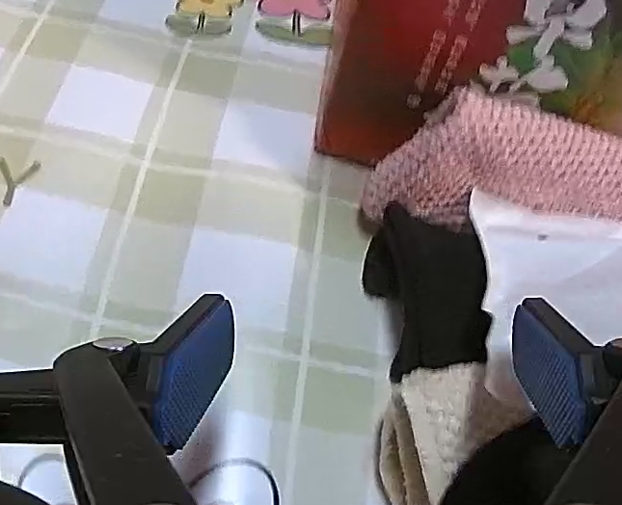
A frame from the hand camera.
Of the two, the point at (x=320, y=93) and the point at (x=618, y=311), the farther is the point at (x=320, y=93).
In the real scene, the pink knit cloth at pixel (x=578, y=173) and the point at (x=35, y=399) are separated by 0.192 m, point to point.
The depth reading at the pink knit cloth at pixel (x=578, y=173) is 0.230 m.
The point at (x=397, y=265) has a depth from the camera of 0.225 m.
